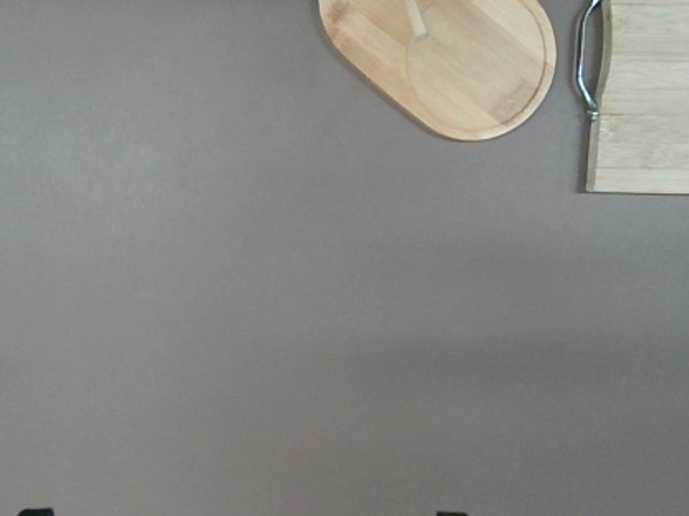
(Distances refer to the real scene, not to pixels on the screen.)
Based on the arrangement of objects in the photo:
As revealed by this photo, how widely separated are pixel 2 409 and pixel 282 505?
0.284 m

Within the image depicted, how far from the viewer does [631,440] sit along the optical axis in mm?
625

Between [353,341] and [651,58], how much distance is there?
351mm

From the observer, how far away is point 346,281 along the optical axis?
591mm

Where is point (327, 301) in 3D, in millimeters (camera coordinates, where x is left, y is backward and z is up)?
(17, -591, -41)

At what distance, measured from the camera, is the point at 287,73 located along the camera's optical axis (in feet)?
1.876

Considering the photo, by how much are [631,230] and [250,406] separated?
0.384 meters

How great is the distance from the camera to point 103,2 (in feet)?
1.816

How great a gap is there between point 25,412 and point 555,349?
50.4cm

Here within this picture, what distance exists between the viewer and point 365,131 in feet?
1.907

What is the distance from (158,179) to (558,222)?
0.363 m

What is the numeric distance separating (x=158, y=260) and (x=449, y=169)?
0.275 meters

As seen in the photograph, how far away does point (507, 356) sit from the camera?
609mm

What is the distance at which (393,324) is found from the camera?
598 mm

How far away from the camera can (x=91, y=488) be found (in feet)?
1.926

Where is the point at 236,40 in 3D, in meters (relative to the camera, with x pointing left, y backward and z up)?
(0.095, -0.566, 0.189)

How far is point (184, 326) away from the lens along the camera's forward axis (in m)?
0.582

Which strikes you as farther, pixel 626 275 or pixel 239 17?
pixel 626 275

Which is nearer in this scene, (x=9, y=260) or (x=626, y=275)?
(x=9, y=260)

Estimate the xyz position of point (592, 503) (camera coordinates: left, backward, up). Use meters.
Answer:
(-0.240, -0.628, -0.239)

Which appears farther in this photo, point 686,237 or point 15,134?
point 686,237
